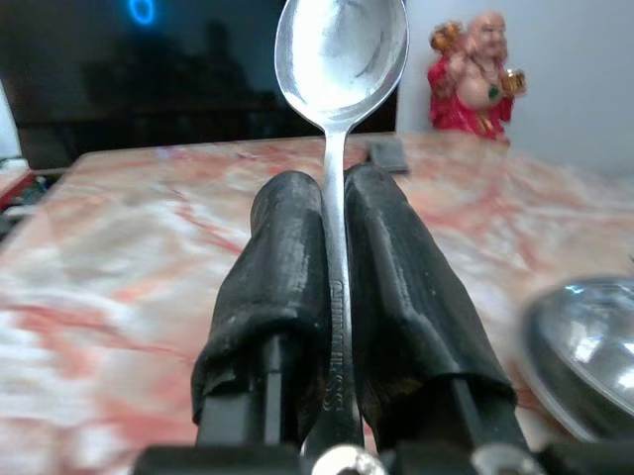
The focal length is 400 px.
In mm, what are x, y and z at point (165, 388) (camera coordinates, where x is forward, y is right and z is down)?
(251, -93, 98)

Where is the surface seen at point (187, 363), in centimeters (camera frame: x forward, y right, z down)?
(27.0, -8.5, 8.9)

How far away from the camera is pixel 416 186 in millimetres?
615

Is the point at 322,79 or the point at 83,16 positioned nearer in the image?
the point at 322,79

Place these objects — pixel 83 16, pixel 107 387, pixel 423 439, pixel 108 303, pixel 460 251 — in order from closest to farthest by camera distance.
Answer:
pixel 423 439, pixel 107 387, pixel 108 303, pixel 460 251, pixel 83 16

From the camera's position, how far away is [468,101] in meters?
1.266

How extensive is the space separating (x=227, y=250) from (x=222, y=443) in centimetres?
36.8

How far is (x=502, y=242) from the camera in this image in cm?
44.2

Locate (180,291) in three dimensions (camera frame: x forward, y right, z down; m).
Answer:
(0.350, -0.116, 0.051)

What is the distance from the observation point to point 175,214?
51.0 centimetres

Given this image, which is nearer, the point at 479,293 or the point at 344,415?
the point at 344,415

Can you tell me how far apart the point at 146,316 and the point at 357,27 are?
279mm

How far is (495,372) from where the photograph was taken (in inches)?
2.66

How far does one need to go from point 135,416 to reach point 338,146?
0.211 meters

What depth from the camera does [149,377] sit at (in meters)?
0.260

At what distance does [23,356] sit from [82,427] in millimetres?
89

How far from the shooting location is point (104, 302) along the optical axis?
33.5 cm

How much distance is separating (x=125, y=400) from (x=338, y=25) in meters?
0.239

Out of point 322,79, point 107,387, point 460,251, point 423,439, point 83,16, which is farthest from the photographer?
point 83,16

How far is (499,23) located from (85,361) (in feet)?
4.598

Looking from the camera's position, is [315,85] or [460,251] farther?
[460,251]

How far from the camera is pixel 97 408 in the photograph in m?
0.237

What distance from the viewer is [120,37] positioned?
3.234 ft
